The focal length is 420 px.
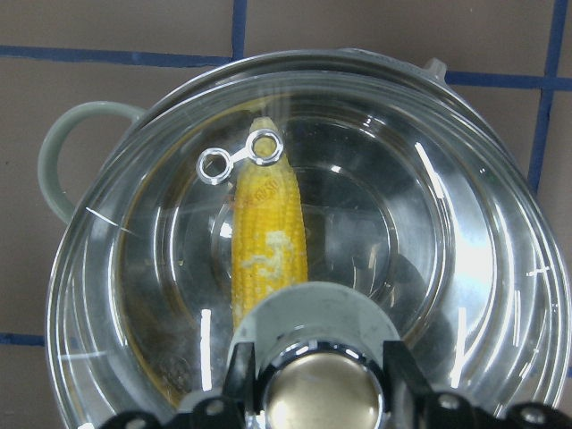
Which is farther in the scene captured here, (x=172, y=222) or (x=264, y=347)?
(x=172, y=222)

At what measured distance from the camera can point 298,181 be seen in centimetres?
27.5

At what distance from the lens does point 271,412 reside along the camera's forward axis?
13.9 centimetres

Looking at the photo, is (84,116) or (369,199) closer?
(84,116)

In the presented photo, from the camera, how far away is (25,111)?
0.328 m

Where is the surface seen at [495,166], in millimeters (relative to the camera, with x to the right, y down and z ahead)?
(97, -22, 194)

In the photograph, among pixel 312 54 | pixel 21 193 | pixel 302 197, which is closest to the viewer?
pixel 312 54

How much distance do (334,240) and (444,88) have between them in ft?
0.437

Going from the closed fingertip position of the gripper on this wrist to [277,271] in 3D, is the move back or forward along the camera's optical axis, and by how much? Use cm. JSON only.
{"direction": "forward", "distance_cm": 8.6}

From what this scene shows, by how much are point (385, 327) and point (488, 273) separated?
89 millimetres

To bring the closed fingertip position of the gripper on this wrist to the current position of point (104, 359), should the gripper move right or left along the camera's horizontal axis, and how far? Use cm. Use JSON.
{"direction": "left", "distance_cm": 10.9}

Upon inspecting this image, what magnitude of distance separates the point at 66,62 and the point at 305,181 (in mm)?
212

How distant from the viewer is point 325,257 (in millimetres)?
294

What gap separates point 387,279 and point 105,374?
177 mm

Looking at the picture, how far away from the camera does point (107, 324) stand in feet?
0.732

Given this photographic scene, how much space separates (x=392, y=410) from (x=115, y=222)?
6.30 inches

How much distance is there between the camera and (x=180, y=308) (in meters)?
0.268

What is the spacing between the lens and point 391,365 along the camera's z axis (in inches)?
5.47

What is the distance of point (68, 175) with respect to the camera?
0.336 metres

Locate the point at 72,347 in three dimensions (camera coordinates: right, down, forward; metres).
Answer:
(-0.108, 0.066, 0.208)

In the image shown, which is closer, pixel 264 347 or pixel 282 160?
pixel 264 347

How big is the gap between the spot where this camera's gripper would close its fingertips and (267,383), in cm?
2.8

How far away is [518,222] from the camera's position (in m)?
0.198

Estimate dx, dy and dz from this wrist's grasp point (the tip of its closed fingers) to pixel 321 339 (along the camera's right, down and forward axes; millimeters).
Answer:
(0, -14, -16)

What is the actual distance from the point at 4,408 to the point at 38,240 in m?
0.162

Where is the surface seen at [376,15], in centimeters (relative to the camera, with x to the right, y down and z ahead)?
(6.7, -15.0, 31.2)

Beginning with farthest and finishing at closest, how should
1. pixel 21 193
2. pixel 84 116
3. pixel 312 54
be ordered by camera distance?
1. pixel 21 193
2. pixel 84 116
3. pixel 312 54
